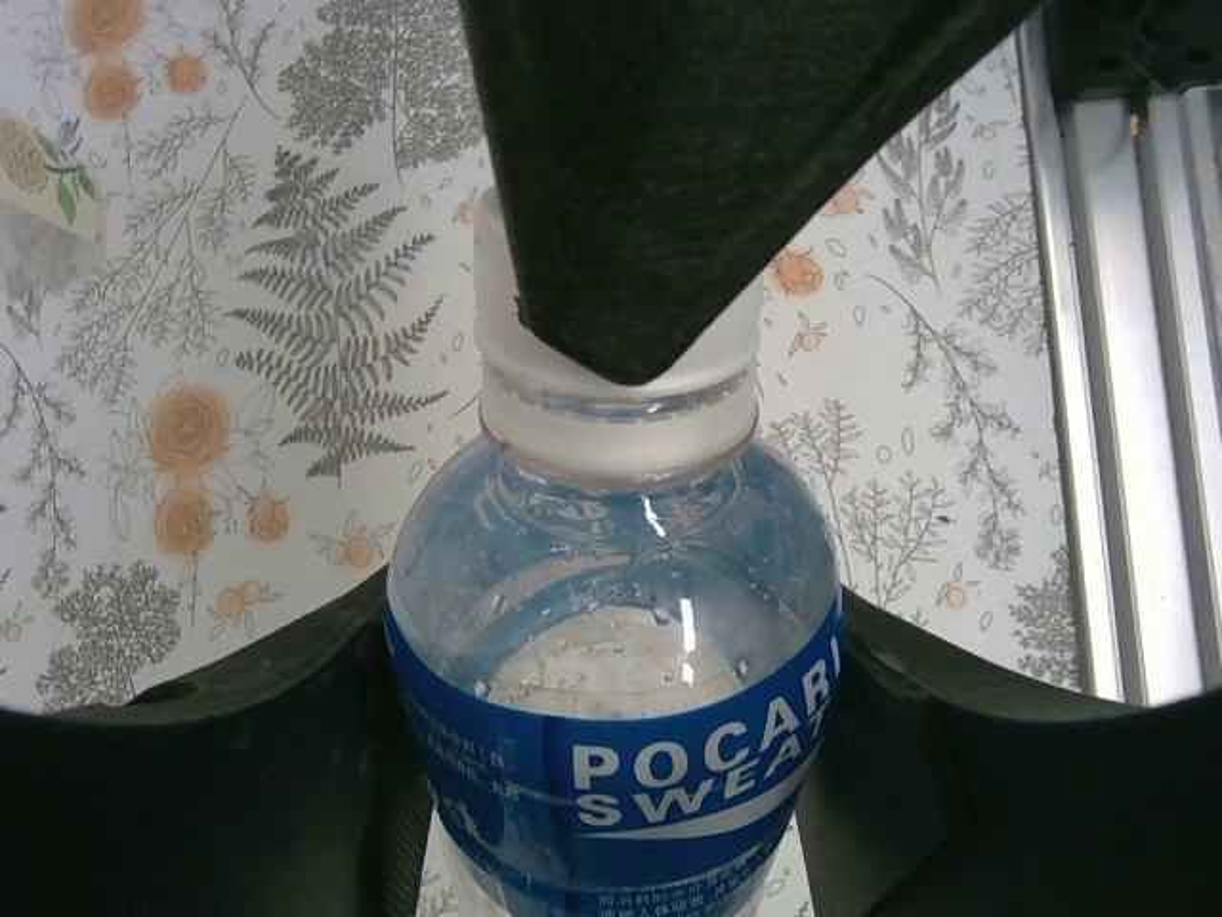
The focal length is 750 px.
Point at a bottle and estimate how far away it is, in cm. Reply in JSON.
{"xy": [617, 621], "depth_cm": 8.0}
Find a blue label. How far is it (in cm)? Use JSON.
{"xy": [652, 816], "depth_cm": 8.0}
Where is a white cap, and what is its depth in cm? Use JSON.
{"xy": [587, 447], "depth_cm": 7.5}
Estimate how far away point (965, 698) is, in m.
0.074
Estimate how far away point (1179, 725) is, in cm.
4.3
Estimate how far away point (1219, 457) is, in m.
0.293
